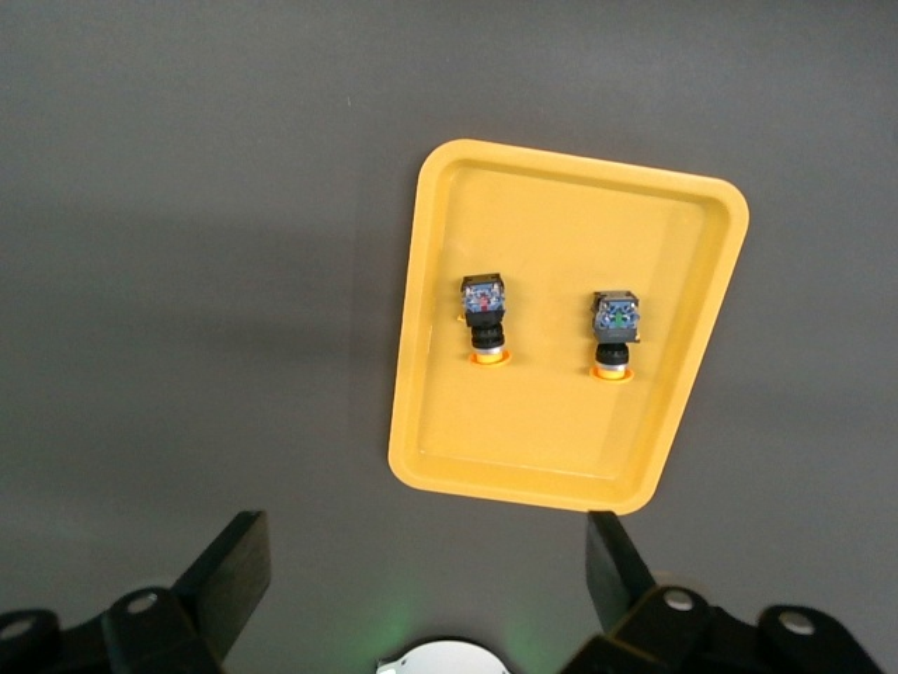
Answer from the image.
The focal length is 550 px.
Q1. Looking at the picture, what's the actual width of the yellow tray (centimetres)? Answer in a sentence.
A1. It's about 26.0 cm across.

